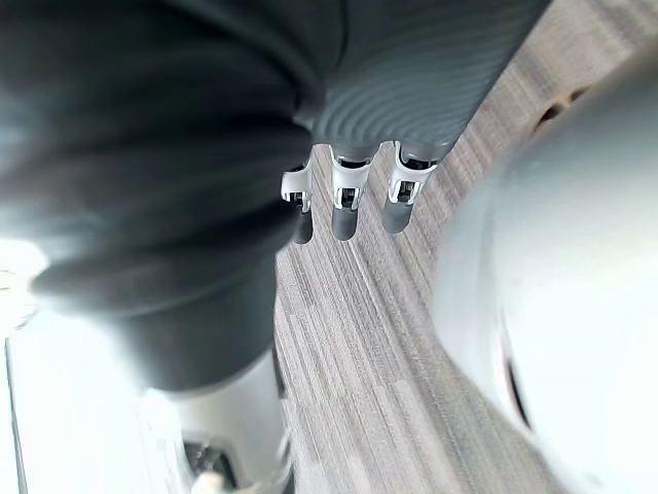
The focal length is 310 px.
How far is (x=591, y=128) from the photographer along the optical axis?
123 mm

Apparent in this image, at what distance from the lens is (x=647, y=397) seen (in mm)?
97

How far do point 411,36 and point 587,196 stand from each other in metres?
0.093

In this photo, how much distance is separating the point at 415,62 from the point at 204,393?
8.8 centimetres

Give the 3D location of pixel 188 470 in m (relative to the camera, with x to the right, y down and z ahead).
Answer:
(-0.031, 0.049, 0.073)

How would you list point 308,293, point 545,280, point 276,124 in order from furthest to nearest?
point 308,293
point 545,280
point 276,124

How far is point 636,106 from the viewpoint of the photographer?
111 millimetres

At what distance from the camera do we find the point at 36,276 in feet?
0.182

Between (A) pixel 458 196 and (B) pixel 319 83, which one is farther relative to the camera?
(A) pixel 458 196

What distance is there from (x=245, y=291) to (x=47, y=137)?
3.9cm

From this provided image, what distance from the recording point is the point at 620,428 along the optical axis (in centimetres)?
10.7

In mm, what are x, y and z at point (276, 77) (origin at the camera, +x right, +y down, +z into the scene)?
(-8, -33, 55)

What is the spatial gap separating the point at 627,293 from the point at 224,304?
0.119 metres

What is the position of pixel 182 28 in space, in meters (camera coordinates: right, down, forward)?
(-0.019, -0.031, 0.042)

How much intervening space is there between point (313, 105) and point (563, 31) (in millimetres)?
584

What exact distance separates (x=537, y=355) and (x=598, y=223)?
61 millimetres

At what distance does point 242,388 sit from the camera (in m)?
0.068

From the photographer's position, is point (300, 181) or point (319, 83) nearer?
point (319, 83)

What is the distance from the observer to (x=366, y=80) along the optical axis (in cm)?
7.4

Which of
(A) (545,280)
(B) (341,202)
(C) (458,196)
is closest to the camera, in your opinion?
(A) (545,280)

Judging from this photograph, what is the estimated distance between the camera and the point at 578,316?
0.366 ft

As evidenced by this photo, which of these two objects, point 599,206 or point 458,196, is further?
point 458,196

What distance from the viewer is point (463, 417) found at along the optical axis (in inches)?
20.63
